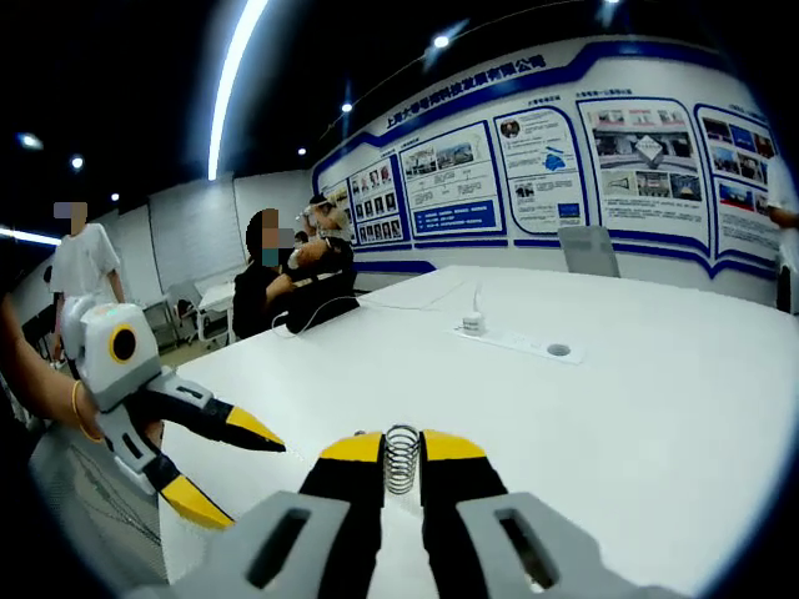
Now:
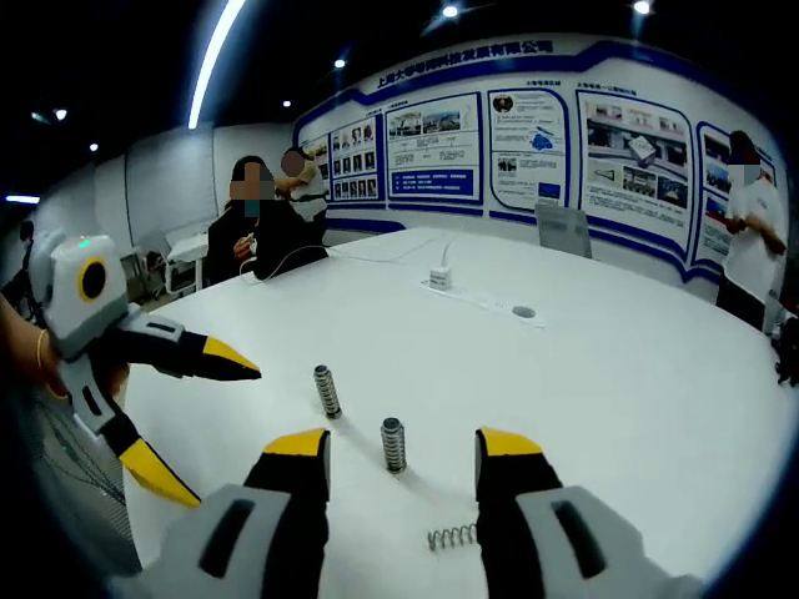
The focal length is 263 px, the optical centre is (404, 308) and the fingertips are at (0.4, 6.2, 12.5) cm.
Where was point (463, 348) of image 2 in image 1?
[502, 397]
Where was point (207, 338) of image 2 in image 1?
[233, 408]
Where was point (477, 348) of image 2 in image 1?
[516, 396]
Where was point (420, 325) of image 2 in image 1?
[457, 376]
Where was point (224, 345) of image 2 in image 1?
[248, 415]
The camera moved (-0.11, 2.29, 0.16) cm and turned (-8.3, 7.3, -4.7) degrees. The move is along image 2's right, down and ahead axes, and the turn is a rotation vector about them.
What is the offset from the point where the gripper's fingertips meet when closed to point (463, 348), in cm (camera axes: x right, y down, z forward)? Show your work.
In image 1: (502, 397)
Lens distortion: too large to triangulate
Estimated depth ≈ 32.9 cm
Right of the camera ≈ 7.7 cm
Down from the camera ≈ 5.2 cm
Offset = (right, down, depth) - fingertips = (7.7, 5.2, 32.9) - (0.4, 6.2, 12.5) = (7.3, -1.0, 20.4) cm
Is that point where the fingertips would close? no
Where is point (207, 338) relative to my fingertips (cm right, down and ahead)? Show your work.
In image 1: (233, 408)
Lens distortion: too large to triangulate
Estimated depth ≈ 15.2 cm
Right of the camera ≈ -14.4 cm
Down from the camera ≈ 2.2 cm
Offset = (right, down, depth) - fingertips = (-14.4, 2.2, 15.2) - (0.4, 6.2, 12.5) = (-14.8, -4.0, 2.7) cm
Is that point where the fingertips would close? no
